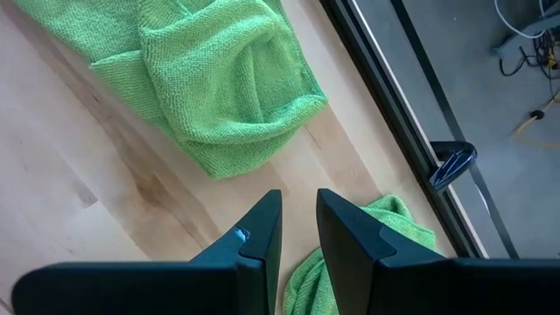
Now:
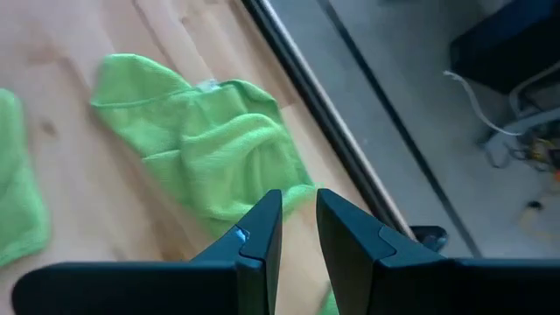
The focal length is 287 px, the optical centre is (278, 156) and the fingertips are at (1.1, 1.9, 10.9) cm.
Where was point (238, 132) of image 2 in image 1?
[221, 22]
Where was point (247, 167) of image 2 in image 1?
[237, 73]
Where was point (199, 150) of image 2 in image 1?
[169, 49]
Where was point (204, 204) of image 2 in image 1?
[182, 124]
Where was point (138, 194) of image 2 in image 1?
[95, 113]
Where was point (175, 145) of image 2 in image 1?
[134, 43]
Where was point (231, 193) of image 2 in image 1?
[217, 109]
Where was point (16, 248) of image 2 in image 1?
out of view
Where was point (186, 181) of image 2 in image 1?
[155, 94]
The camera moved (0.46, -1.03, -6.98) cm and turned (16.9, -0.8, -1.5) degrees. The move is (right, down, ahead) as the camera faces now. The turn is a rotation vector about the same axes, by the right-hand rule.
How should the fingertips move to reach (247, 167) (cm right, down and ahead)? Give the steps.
In image 1: (237, 73)
Lens distortion: small
Corrected for the turn = (237, 73) rotated by (-16.9, 0.8, 1.5) degrees = (244, 159)
Shift in y = 159 - 167 = -8 px, too small to triangulate
Depth by eye: about 31.4 cm
Right of the camera = (x - centre x) * depth / focal length = (247 - 278) * 31.4 / 287 = -3.4 cm
Down from the camera = (y - centre y) * depth / focal length = (167 - 156) * 31.4 / 287 = 1.2 cm
Offset = (right, down, depth) - fingertips = (-3.4, 1.2, 31.4) - (1.1, 1.9, 10.9) = (-4.5, -0.7, 20.5) cm
Between the fingers? no
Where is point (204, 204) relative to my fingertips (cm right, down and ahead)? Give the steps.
In image 1: (182, 124)
Lens distortion: small
Corrected for the turn = (182, 124) rotated by (-16.9, 0.8, 1.5) degrees = (185, 207)
Shift in x = 185 - 204 = -19 px
Pixels from centre = 185 - 278 = -93 px
Depth = (focal length * move right - pixels from centre * move ahead) / shift = (287 * 0.46 - (-93) * (-6.98)) / (-19) = (132.02 - 649.14) / (-19) = -517.12 / (-19) = 27.2 cm
Right of the camera = (x - centre x) * depth / focal length = (204 - 278) * 27.2 / 287 = -7.0 cm
Down from the camera = (y - centre y) * depth / focal length = (204 - 156) * 27.2 / 287 = 4.5 cm
Offset = (right, down, depth) - fingertips = (-7.0, 4.5, 27.2) - (1.1, 1.9, 10.9) = (-8.1, 2.6, 16.3) cm
Between the fingers? no
